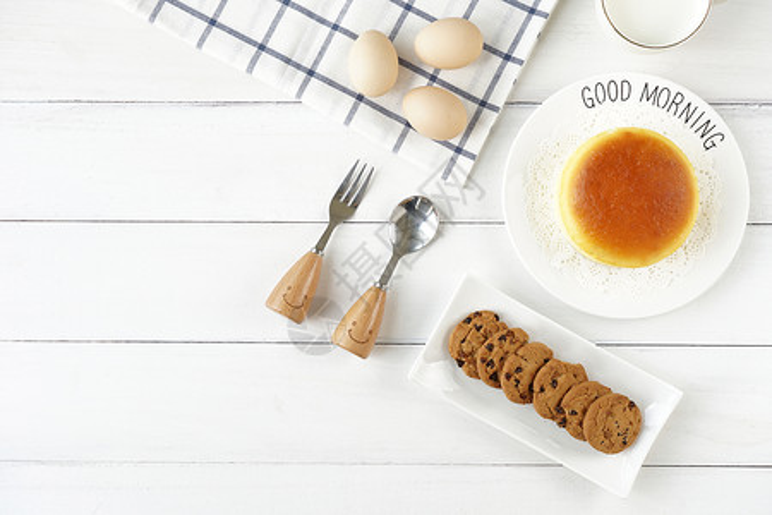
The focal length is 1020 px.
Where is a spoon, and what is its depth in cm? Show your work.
Location: (374, 299)
Edge pixels: (349, 351), (426, 198)
Span in pixels = sqrt((426 - 349)^2 + (351 - 198)^2) = 171 px
Real span: about 14.9 cm
Depth = focal length * real span / span in pixels = 1020 * 14.9 / 171 = 88.9 cm
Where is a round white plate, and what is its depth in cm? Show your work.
Location: (623, 102)
Edge pixels: (572, 84), (690, 299)
Span in pixels = sqrt((690 - 572)^2 + (299 - 84)^2) = 245 px
Real span: about 20.9 cm
Depth = focal length * real span / span in pixels = 1020 * 20.9 / 245 = 87.0 cm
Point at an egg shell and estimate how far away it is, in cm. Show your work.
Location: (373, 64)
Edge pixels: (371, 31), (374, 95)
Span in pixels = sqrt((374 - 371)^2 + (95 - 31)^2) = 64 px
Real span: about 5.3 cm
Depth = focal length * real span / span in pixels = 1020 * 5.3 / 64 = 84.5 cm
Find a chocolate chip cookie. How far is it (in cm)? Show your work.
Location: (472, 339)
Edge pixels: (458, 364), (488, 311)
Span in pixels = sqrt((488 - 458)^2 + (364 - 311)^2) = 61 px
Real span: about 5.2 cm
Depth = focal length * real span / span in pixels = 1020 * 5.2 / 61 = 87.0 cm
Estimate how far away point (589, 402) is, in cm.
86.0
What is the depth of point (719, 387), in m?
0.90
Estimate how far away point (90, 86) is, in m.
0.91
